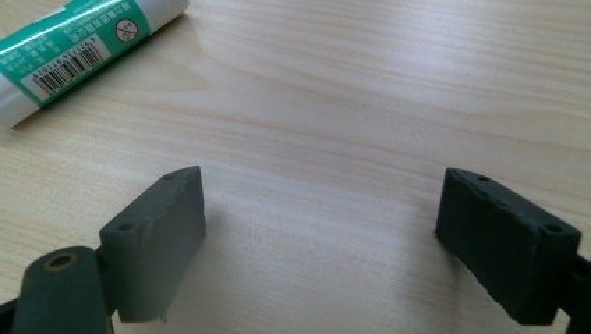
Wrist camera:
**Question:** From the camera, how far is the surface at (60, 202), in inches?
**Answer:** 4.3 inches

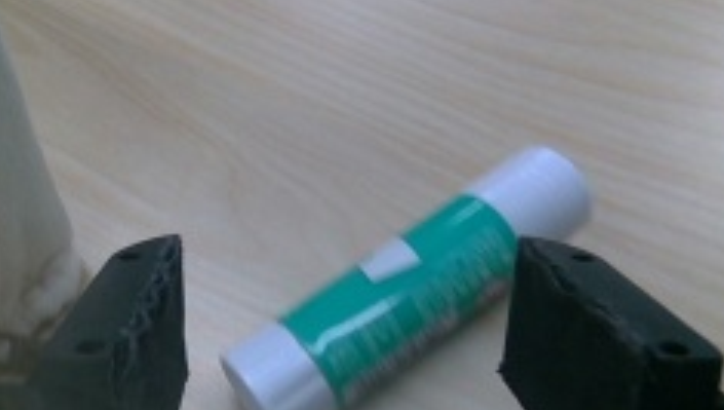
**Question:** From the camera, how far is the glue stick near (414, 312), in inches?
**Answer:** 5.9 inches

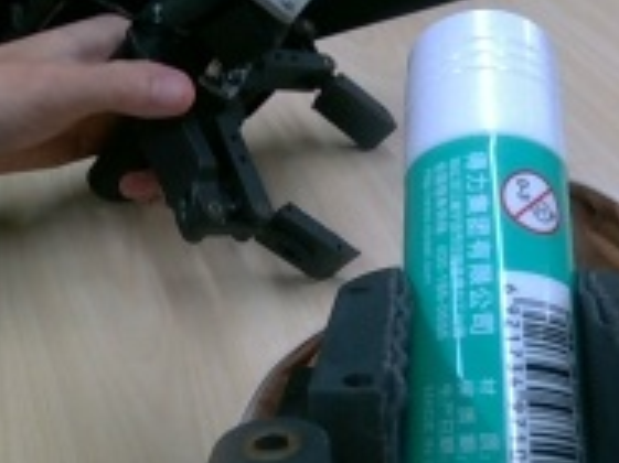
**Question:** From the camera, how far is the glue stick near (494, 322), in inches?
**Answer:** 3.6 inches

